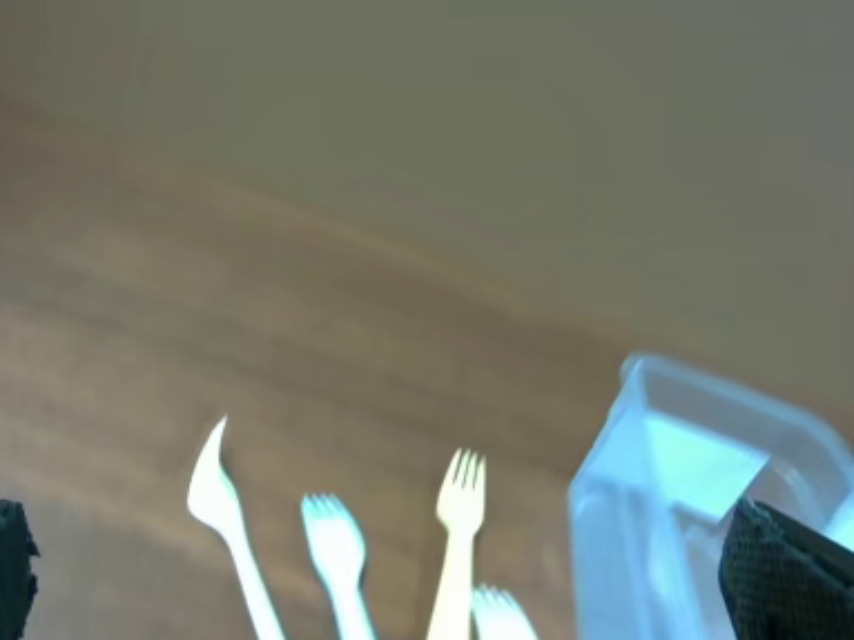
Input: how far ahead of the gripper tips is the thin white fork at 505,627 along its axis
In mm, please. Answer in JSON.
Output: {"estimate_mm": 161}
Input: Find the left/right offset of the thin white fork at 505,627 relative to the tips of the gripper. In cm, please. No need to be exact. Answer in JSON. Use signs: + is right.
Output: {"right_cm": 6}
